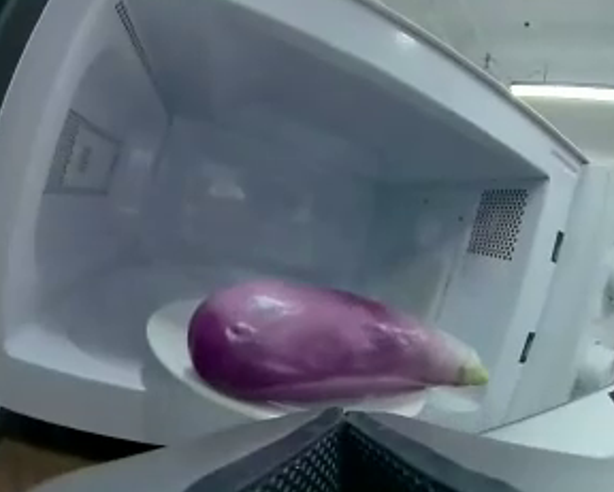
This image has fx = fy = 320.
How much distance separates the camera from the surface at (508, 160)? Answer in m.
Maybe 0.182 m.
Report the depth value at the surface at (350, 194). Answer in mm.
The camera is 412 mm from the surface at (350, 194).
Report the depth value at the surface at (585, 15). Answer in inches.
That's 77.4 in.
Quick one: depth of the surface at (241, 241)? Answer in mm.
The camera is 396 mm from the surface at (241, 241).
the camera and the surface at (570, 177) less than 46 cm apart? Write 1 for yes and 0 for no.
1
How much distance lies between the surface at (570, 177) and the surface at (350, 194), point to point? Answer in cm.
About 26.4 cm.
